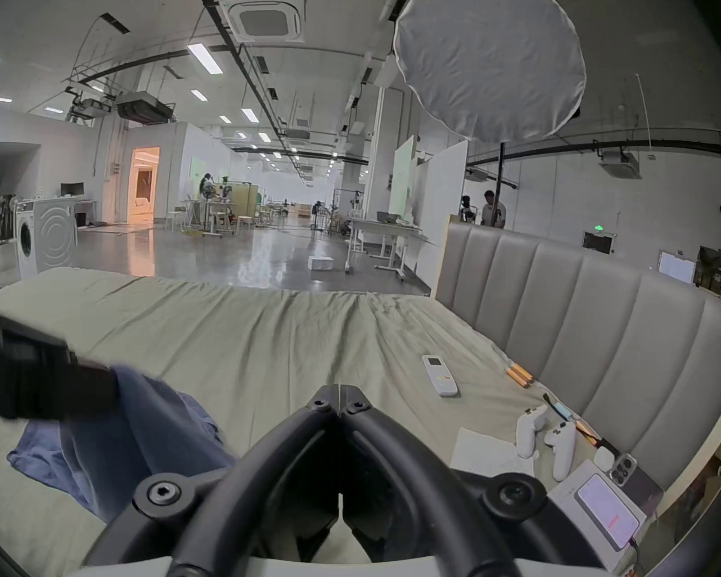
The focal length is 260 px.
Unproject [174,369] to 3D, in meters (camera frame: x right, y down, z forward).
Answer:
(-0.367, 0.166, 0.403)

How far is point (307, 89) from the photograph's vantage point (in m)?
5.758

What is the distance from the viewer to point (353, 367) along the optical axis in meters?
0.547

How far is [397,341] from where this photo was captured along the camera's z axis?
27.48 inches

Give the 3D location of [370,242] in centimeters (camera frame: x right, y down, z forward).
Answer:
(22.8, -101.1, 554.9)

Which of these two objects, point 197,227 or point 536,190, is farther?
point 536,190

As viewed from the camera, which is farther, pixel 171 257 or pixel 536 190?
pixel 536 190

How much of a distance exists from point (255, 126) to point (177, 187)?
3.115 meters

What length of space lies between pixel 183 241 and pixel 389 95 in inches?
225.11

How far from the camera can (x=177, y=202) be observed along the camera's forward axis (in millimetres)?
5399

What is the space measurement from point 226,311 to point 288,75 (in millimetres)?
7577

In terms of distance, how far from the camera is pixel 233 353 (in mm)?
510

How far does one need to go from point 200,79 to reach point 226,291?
24.706 ft

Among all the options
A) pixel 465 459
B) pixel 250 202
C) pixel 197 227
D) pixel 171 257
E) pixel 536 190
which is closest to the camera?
pixel 465 459

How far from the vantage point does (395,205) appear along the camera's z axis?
415.4 cm

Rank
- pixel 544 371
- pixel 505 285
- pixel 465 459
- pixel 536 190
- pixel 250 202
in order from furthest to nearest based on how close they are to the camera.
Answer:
pixel 536 190, pixel 250 202, pixel 505 285, pixel 544 371, pixel 465 459

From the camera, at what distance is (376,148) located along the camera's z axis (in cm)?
537.6

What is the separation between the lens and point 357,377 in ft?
1.689

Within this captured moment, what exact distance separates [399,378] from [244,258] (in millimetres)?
3541

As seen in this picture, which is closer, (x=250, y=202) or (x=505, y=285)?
(x=505, y=285)

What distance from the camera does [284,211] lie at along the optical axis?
21.492ft

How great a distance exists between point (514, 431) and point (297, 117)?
895.9cm

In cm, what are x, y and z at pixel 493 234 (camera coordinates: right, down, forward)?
(44.9, -17.6, 77.9)
